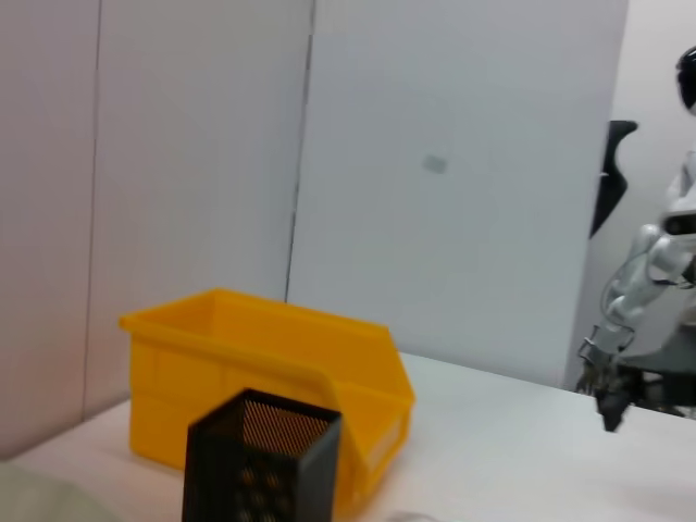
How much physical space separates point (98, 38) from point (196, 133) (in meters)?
0.16

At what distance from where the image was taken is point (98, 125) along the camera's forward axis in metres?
0.57

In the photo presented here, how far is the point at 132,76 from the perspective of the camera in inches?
23.58

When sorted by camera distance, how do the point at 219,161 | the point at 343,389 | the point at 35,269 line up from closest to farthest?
the point at 35,269 → the point at 343,389 → the point at 219,161

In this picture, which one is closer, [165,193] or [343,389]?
[343,389]

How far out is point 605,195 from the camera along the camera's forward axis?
2.07 m

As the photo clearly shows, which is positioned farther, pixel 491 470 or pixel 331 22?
pixel 331 22

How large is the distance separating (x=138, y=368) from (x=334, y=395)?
0.17 m

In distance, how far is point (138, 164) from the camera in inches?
24.62

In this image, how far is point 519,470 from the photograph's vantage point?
1.991 ft

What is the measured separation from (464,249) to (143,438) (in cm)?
49.1

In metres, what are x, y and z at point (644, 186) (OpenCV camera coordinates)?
(1.025, -0.262, 2.258)

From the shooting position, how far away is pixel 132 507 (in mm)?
485

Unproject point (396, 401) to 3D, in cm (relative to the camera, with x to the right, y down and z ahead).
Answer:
(4.9, 12.1, 57.9)

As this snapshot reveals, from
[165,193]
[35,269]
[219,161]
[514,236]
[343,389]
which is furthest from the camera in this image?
[514,236]

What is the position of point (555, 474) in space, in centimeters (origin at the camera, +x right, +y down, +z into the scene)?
(19.5, 19.2, 60.7)

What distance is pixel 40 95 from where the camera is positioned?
509mm

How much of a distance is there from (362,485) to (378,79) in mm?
575

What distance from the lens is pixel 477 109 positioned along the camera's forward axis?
2.777ft

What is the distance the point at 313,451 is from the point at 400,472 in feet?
0.74

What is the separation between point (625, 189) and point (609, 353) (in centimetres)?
53.1

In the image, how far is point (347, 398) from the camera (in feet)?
1.95
